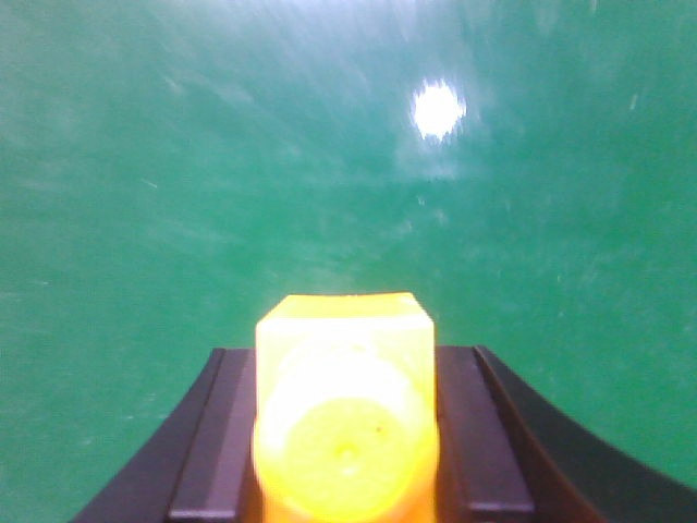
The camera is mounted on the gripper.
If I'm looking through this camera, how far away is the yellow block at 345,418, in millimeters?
Roughly 81 millimeters.
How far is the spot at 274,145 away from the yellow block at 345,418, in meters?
It comes to 0.135 meters.
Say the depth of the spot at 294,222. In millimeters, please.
About 195 millimeters.
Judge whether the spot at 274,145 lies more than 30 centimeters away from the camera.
no
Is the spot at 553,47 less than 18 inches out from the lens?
yes
